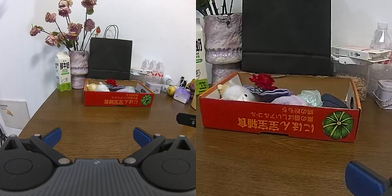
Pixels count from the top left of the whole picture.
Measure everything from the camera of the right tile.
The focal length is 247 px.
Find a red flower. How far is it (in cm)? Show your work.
Position in the image: (264, 80)
Edge pixels: (251, 81), (275, 81)
Size in pixels = 275 − 251 = 24 px
Real size ≈ 5.0 cm
Depth = focal length × real size / size in pixels = 247 × 5.0 / 24 = 51.5 cm
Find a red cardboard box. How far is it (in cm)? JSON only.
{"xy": [280, 122], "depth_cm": 48.1}
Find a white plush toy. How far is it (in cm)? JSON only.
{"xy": [236, 93], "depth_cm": 49.3}
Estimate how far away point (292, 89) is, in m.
0.690
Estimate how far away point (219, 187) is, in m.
0.350
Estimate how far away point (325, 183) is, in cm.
35.1
